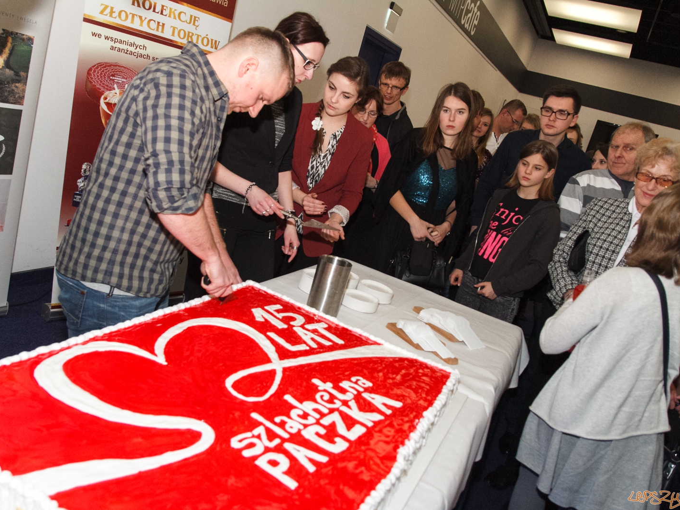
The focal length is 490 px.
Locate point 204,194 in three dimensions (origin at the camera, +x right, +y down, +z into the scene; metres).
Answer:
(-0.41, -0.18, 1.48)

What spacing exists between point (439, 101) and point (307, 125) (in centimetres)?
82

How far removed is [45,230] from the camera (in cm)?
289

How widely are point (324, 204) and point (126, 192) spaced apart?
3.96ft

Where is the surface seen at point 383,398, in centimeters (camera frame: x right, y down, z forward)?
(11, 35, 118)

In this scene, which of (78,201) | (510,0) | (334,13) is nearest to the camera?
(78,201)

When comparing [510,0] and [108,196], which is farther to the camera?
[510,0]

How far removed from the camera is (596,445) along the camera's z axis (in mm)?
1580

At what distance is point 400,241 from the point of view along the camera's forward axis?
2.89 metres

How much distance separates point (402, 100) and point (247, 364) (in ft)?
18.7

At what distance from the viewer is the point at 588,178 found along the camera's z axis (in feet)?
8.81

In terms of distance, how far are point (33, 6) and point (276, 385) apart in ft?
7.42

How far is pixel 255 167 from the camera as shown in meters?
2.13

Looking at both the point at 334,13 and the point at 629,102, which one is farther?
the point at 629,102

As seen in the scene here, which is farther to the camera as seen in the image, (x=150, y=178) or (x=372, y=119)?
(x=372, y=119)

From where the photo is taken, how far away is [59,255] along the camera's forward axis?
1.39m

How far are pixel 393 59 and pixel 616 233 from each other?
3956mm

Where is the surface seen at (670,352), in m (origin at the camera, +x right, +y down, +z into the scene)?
(1.02, 0.30, 1.51)

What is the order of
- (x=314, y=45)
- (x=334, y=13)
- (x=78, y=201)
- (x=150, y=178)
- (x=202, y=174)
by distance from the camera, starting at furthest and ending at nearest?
(x=334, y=13) → (x=78, y=201) → (x=314, y=45) → (x=202, y=174) → (x=150, y=178)

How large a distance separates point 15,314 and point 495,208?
272 cm

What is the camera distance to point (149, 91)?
3.74ft

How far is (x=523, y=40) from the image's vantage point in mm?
10603

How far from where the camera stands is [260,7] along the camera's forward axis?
3471 millimetres
